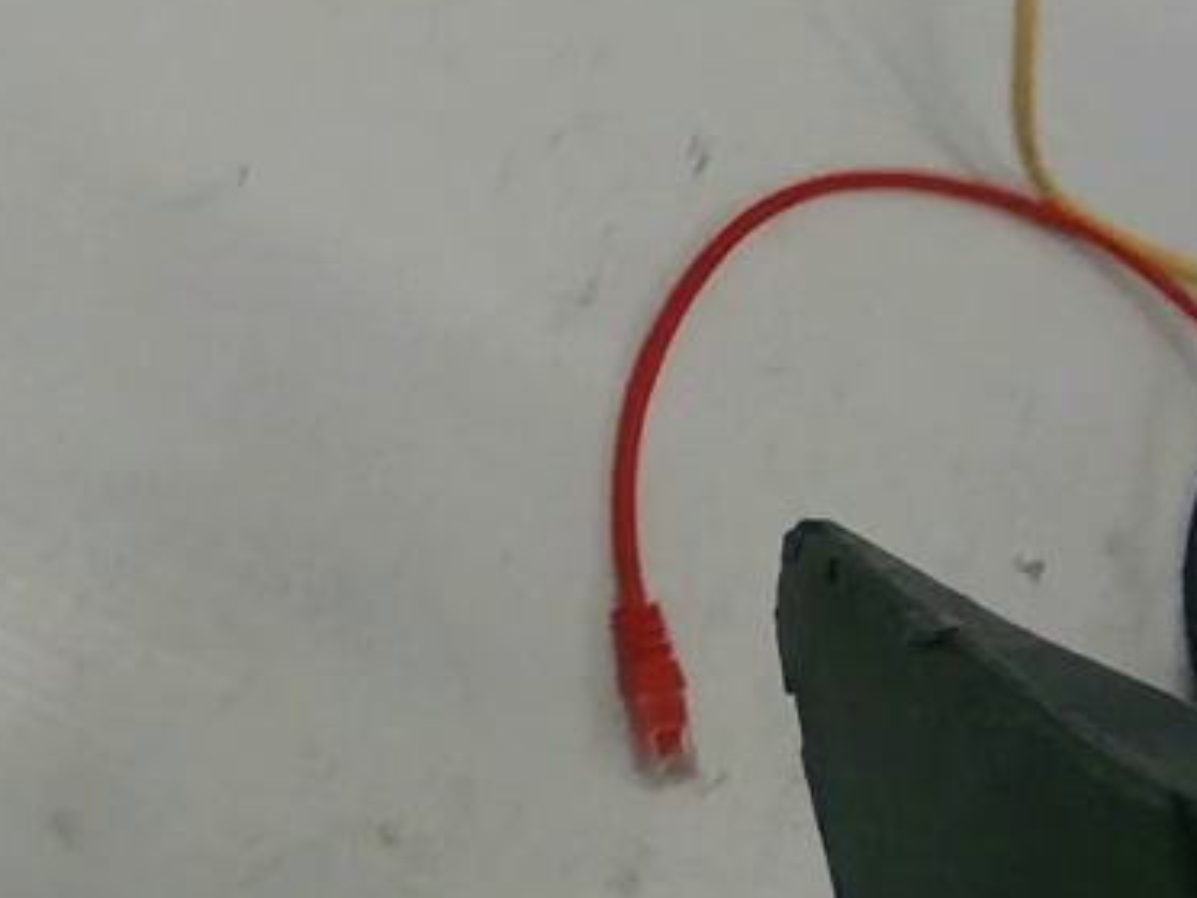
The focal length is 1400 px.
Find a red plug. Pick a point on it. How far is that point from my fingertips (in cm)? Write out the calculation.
Where the fingertips would meet: pixel (362, 542), depth ≈ 14.9 cm
Red plug: pixel (651, 671), depth ≈ 33.8 cm
Forward = object depth - fingertip depth = 33.8 - 14.9 = 18.9 cm
Right of the fingertips ≈ 6.4 cm
Down from the fingertips ≈ 5.3 cm
Distance = √(forward² + right² + down²) = √(18.9² + 6.4² + 5.3²) = 20.6 cm
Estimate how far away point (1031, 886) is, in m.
0.087
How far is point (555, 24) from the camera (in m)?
0.389
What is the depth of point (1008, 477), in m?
0.414
